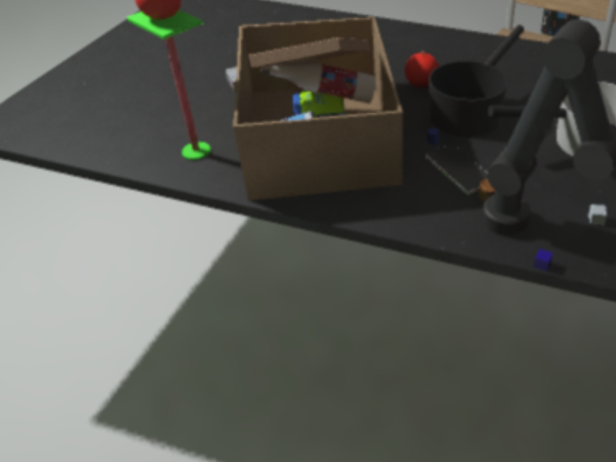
The distance from the camera to the phone seen at x=457, y=167 is 4.4 feet.
Relative to the camera, the pot seen at x=469, y=87 sits at a depth of 5.0 feet.
Seen from the camera, the spot at x=403, y=328 lies further off than the spot at x=331, y=104 by about 2.2 feet.
Looking through the camera, the spot at x=13, y=240 is about 8.4 feet away.
By my estimate, the bottle seen at x=326, y=79 is 4.5 feet from the camera.
